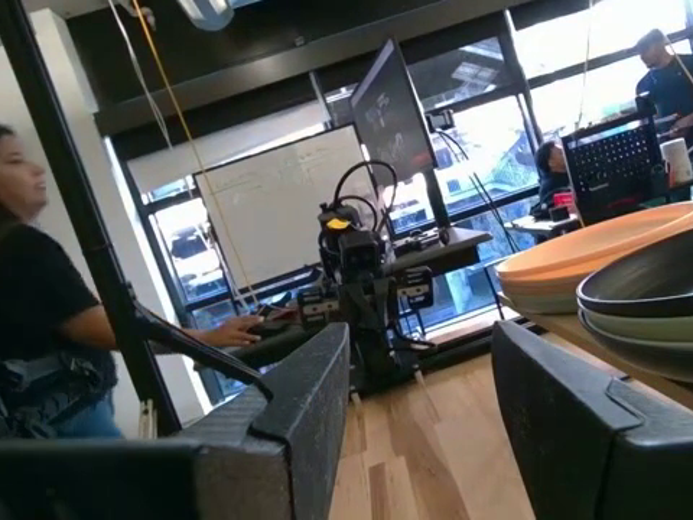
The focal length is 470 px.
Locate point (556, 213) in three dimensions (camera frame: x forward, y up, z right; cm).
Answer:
(275.2, 28.4, 127.3)

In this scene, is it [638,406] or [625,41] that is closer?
[638,406]

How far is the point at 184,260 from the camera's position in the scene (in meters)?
3.501

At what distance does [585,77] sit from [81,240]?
3656 millimetres

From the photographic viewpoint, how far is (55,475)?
0.037 metres

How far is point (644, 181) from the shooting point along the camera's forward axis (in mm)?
2283

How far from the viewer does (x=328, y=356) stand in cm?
8.5

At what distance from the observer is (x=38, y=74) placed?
26.90 inches

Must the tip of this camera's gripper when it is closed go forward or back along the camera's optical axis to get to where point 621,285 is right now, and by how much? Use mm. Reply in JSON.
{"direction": "forward", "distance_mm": 192}

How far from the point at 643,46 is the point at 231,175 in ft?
9.407

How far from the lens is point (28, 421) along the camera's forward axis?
80.8 cm

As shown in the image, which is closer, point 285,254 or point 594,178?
point 594,178

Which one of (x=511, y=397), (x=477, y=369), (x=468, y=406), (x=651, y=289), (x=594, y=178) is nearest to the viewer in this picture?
(x=511, y=397)

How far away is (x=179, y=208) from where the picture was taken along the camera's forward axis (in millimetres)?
3491

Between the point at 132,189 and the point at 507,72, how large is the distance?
9.436ft

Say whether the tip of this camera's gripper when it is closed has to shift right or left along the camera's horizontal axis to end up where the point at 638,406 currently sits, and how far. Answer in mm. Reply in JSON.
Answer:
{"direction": "right", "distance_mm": 24}

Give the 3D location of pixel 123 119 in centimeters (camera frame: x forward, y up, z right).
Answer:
(336.0, 98.1, -154.7)

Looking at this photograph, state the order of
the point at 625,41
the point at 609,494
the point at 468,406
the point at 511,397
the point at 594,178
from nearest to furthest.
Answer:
1. the point at 609,494
2. the point at 511,397
3. the point at 468,406
4. the point at 594,178
5. the point at 625,41

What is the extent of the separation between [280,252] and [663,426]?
3.331 meters

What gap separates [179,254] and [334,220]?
10.085 ft

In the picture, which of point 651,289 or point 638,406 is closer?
point 638,406

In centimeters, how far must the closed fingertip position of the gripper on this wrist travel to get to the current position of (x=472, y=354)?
69.6

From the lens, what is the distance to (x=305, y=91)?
3.478 meters

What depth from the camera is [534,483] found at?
0.081 metres

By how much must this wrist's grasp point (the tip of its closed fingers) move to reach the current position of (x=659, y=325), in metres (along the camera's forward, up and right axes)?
(0.090, -0.010, 0.121)

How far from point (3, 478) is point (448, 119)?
366.7 cm

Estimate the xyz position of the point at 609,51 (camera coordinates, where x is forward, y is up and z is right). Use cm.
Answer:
(331.3, 154.3, 194.6)
